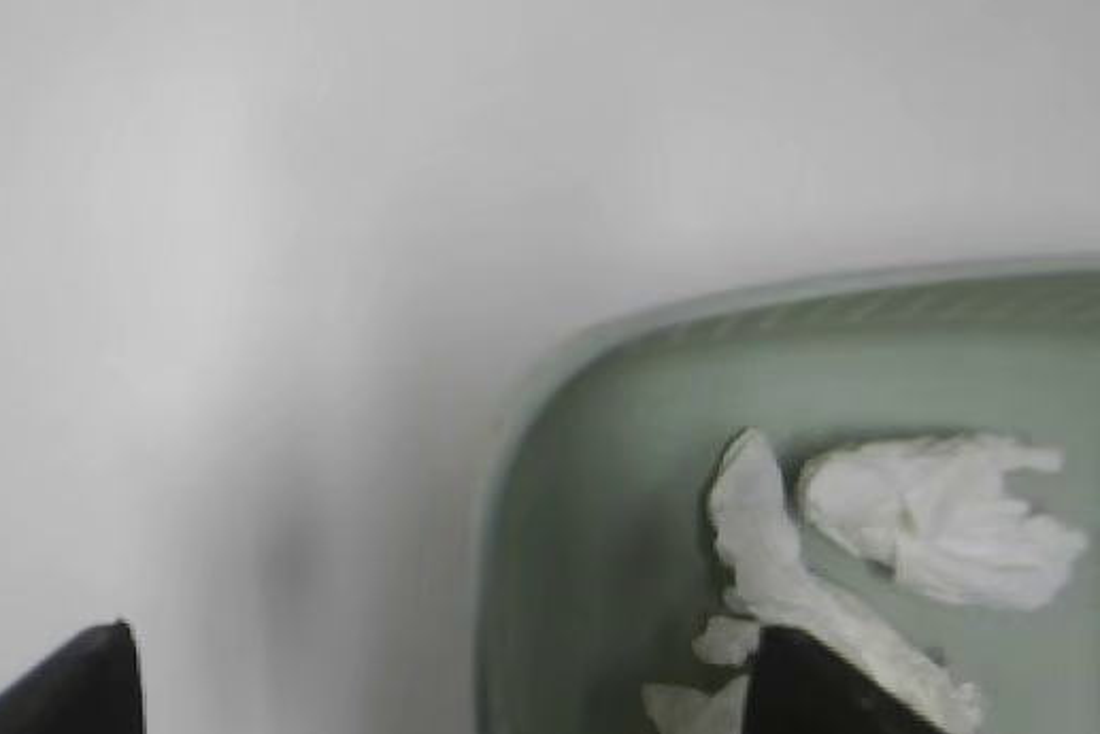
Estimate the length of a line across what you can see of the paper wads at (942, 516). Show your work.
Actual span ≈ 3.7 cm
Edges: (936, 599), (948, 436)
Span in pixels = √((948 - 936)² + (599 - 436)²) = 163 px
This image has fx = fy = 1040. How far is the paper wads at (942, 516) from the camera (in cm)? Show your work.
Distance from the camera = focal length · actual span / span in pixels = 1040 · 3.7 / 163 = 23.6 cm
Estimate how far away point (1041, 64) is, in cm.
23.4
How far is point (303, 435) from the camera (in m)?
0.243
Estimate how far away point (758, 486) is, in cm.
23.5
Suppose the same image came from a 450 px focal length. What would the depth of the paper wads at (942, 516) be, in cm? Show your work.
Distance from the camera = focal length · actual span / span in pixels = 450 · 3.7 / 163 = 10.2 cm
